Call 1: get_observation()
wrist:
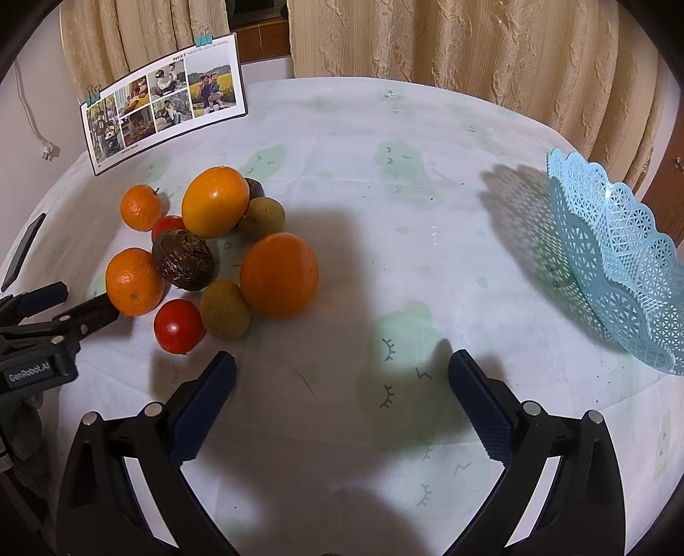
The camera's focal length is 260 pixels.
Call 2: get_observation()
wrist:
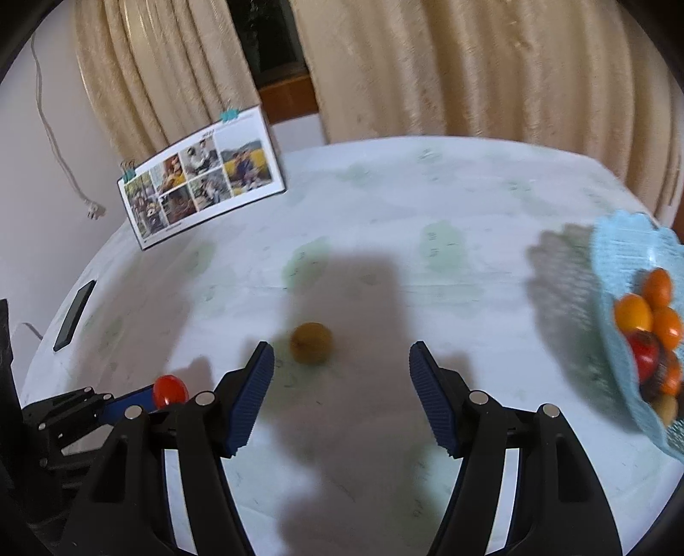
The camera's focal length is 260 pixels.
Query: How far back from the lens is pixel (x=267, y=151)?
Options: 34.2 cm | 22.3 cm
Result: 34.2 cm
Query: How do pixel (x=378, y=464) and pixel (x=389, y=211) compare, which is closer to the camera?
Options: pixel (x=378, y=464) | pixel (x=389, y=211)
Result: pixel (x=378, y=464)
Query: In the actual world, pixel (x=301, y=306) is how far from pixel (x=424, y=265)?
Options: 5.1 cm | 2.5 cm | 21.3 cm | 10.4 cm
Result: 10.4 cm
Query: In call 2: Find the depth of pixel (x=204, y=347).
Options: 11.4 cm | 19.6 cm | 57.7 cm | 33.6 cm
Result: 19.6 cm
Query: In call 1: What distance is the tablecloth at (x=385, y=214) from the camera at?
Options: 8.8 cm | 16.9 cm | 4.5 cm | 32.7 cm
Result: 16.9 cm
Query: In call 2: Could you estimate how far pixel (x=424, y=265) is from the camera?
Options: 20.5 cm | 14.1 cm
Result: 20.5 cm
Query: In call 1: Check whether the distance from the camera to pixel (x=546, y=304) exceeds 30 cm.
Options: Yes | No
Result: No
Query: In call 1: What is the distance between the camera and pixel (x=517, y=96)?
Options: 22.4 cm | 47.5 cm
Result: 47.5 cm
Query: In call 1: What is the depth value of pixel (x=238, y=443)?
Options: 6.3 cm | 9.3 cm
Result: 9.3 cm
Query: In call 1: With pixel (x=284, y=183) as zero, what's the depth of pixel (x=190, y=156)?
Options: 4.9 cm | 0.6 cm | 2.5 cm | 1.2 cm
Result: 4.9 cm
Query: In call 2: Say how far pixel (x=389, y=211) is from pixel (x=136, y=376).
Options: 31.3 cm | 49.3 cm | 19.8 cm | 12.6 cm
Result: 31.3 cm
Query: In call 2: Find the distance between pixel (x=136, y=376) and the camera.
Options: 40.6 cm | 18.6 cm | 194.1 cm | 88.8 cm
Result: 18.6 cm
